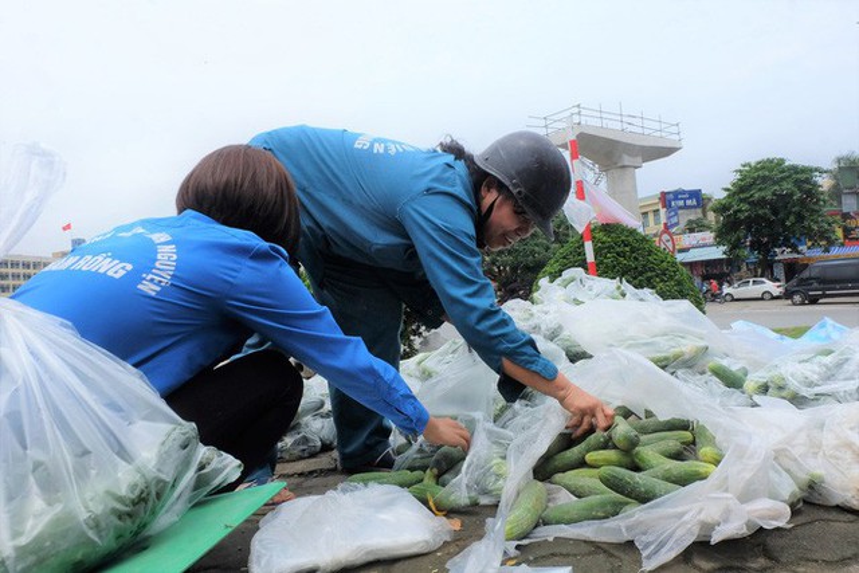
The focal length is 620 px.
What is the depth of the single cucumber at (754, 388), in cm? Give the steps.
Opposite edges: (743, 388), (769, 386)
Real size ≈ 10.8 cm
Apparent size = √((769 - 743)² + (388 - 386)²) = 26 px
Distance from the camera = focal length · real size / apparent size = 620 · 10.8 / 26 = 257.5 cm
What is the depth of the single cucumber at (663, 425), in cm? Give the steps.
Opposite edges: (631, 426), (691, 422)
Real size ≈ 21.6 cm
Apparent size = √((691 - 631)² + (426 - 422)²) = 60 px
Distance from the camera = focal length · real size / apparent size = 620 · 21.6 / 60 = 223.2 cm
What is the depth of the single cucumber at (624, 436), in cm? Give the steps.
Opposite edges: (614, 420), (638, 445)
Real size ≈ 11.6 cm
Apparent size = √((638 - 614)² + (445 - 420)²) = 35 px
Distance from the camera = focal length · real size / apparent size = 620 · 11.6 / 35 = 205.5 cm
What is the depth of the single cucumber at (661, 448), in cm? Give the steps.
Opposite edges: (638, 446), (683, 453)
Real size ≈ 15.1 cm
Apparent size = √((683 - 638)² + (453 - 446)²) = 46 px
Distance from the camera = focal length · real size / apparent size = 620 · 15.1 / 46 = 203.5 cm
